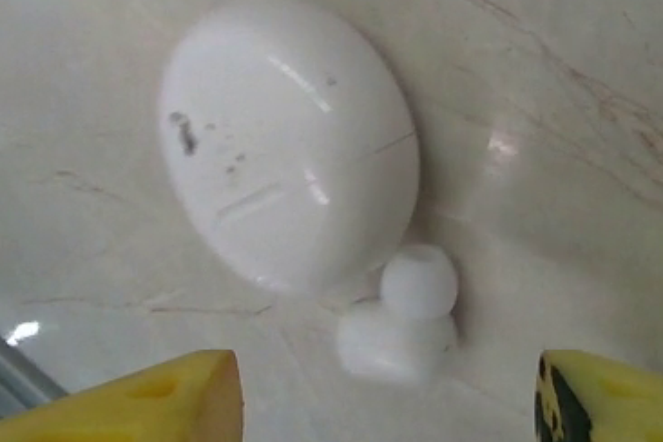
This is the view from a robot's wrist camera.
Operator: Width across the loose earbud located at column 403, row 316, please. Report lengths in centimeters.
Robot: approximately 1.3 cm
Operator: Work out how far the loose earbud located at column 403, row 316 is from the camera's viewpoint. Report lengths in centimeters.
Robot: approximately 11.3 cm
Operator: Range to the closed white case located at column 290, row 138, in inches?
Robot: approximately 3.9 in
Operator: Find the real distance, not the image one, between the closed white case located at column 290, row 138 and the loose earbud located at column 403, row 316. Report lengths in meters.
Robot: approximately 0.036 m
